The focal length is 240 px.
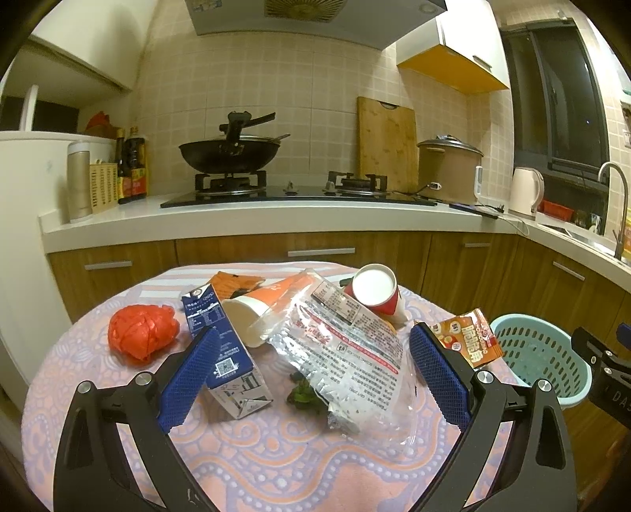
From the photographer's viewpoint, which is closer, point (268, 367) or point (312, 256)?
point (268, 367)

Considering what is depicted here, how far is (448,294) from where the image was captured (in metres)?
0.670

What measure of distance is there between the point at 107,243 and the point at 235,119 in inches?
14.12

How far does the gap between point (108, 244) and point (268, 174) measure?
0.715 m

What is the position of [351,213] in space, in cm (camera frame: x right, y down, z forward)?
(7.4, -9.6, 48.0)

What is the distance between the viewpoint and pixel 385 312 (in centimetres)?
26.1

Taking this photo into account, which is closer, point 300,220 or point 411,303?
point 411,303

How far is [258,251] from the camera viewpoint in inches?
18.50

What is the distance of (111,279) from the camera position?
0.392 meters

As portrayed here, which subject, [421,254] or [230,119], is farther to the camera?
[421,254]

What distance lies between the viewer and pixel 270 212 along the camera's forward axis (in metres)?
0.439

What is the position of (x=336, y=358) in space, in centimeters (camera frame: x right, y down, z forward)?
(1.6, 7.3, 17.0)

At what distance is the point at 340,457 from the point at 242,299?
177 millimetres

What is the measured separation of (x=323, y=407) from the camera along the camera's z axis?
0.183m

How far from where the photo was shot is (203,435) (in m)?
0.140

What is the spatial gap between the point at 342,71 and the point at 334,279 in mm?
1004

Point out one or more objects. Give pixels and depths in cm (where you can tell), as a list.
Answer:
- orange cup (260, 311)
- red paper cup (375, 289): 25.9 cm
- blue milk carton (221, 347)
- orange snack packet (469, 339): 22.9 cm
- crumpled clear plastic bag (347, 347)
- white counter (276, 216): 44.4 cm

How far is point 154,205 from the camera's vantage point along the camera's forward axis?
0.512 meters
